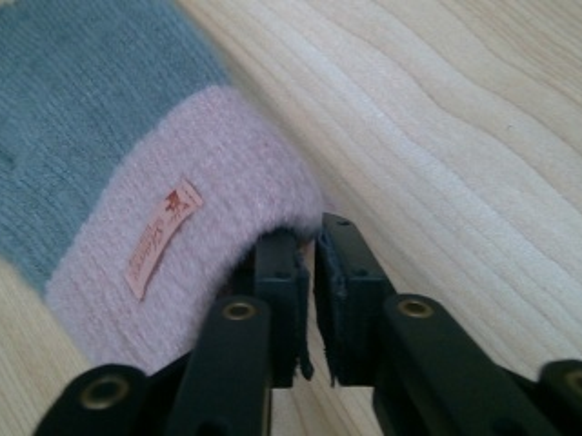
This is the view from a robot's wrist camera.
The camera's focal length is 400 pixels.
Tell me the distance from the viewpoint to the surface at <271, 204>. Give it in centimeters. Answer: 9.0 centimeters
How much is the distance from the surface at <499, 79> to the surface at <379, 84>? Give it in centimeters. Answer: 4.1 centimeters
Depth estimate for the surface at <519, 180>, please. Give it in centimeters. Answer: 13.4 centimeters
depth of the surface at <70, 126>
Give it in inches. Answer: 5.0 inches
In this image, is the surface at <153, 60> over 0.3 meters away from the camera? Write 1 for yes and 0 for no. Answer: 0
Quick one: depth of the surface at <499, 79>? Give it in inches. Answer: 5.6 inches
